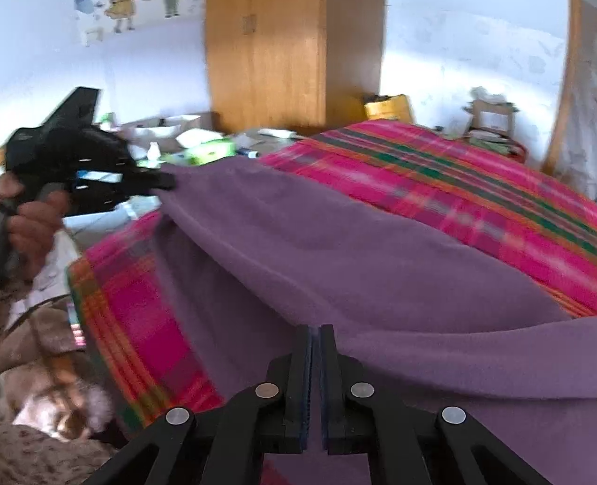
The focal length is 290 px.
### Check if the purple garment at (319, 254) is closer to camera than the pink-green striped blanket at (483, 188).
yes

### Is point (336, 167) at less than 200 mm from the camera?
no

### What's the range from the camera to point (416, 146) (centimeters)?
51.0

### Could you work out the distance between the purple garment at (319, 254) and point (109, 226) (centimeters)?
94.0

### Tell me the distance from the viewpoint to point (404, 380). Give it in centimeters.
14.4

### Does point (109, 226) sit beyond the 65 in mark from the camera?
no

